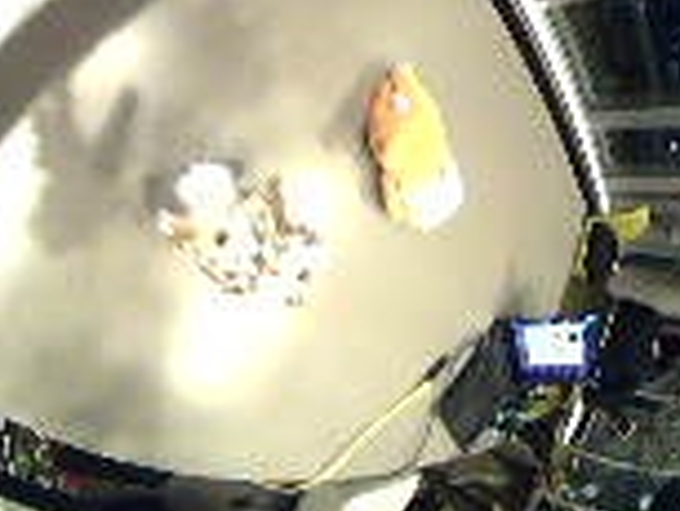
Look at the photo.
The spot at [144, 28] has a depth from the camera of 22.3 cm.
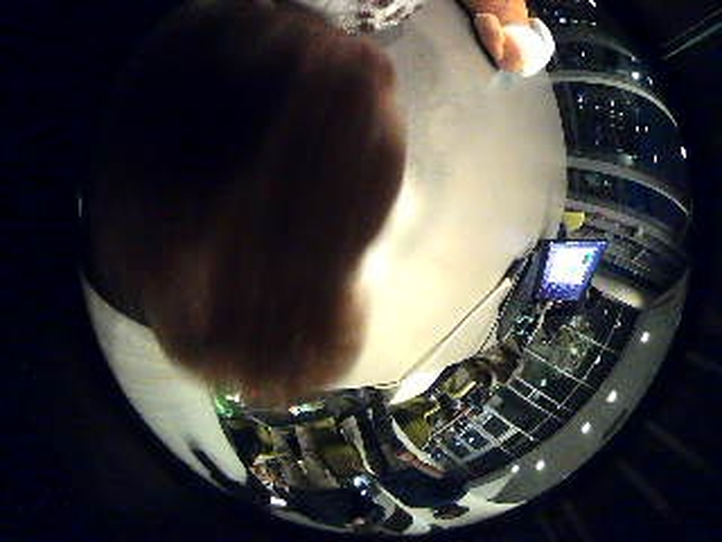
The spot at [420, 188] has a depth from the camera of 12.9 cm.
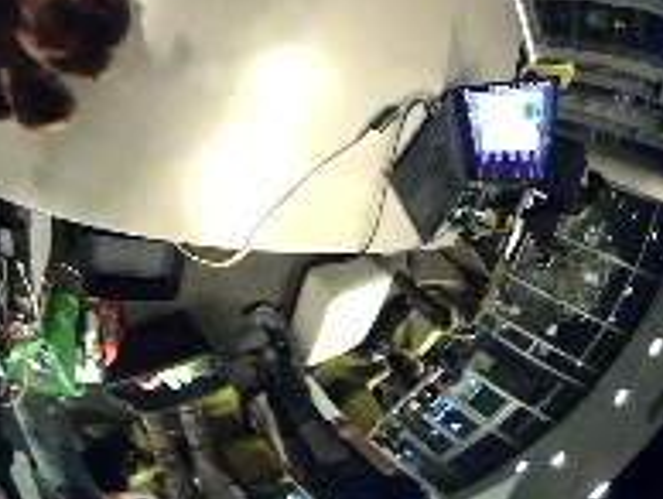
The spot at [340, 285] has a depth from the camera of 144.7 cm.
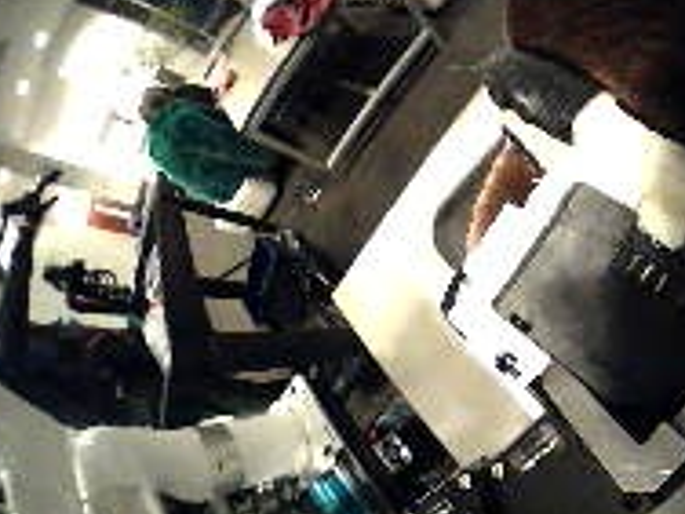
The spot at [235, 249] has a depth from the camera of 221.9 cm.
